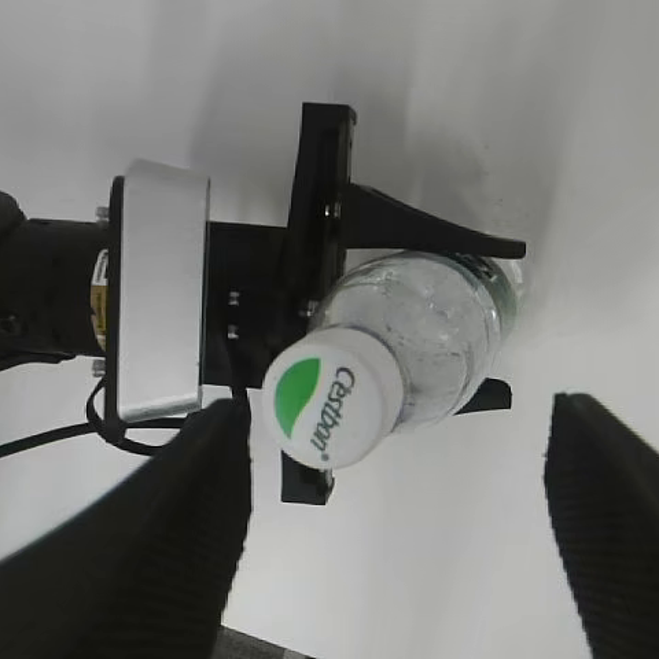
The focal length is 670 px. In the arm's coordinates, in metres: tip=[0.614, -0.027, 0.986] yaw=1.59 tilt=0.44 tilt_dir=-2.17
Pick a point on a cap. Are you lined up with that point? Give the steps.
Cap: pixel (324, 407)
Where the gripper would land: (550, 285)
Error right in the image ≈ -0.024 m
Error up in the image ≈ -0.001 m
Image right, in the arm's axes = (cos(yaw), sin(yaw)) = (cos(1.59), sin(1.59)) = (-0.019, 1.000)
Image up, in the arm's axes = (-sin(yaw), cos(yaw)) = (-1.000, -0.019)
Move = error right · image right + error up · image up = -0.024 · (-0.019, 1.000) + (-0.001) · (-1.000, -0.019) = (0.001, -0.024) m
Target = tip + move = (0.614, -0.027) + (0.001, -0.024) = (0.615, -0.051) m
Distance to move = √(0.001² + (-0.024)²) = 0.024 m
Lined up (within 0.02 m)? 0.024 ≥ 0.02, so no
